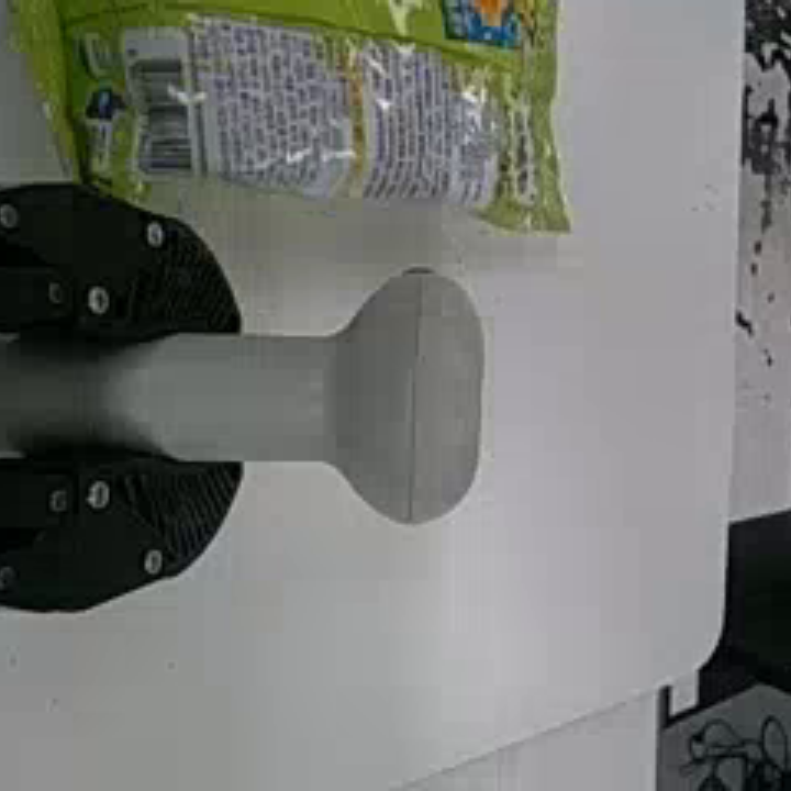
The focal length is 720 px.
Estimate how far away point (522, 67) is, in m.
0.32
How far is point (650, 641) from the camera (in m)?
0.45
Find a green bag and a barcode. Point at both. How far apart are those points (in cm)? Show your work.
Green bag: pixel (374, 100), depth ≈ 25.6 cm
Barcode: pixel (166, 156), depth ≈ 22.3 cm
Gap in the image plane ≈ 6.8 cm
Depth gap = 25.6 - 22.3 = 3.3 cm
Total distance = √(gap in the image plane² + depth gap²) = √(6.8² + 3.3²) = 7.6 cm
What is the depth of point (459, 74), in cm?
28.2
